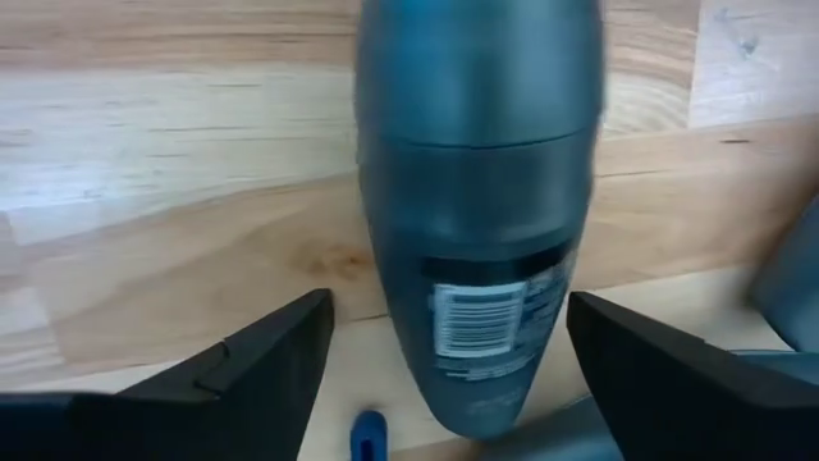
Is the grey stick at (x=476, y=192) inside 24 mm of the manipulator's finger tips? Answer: No
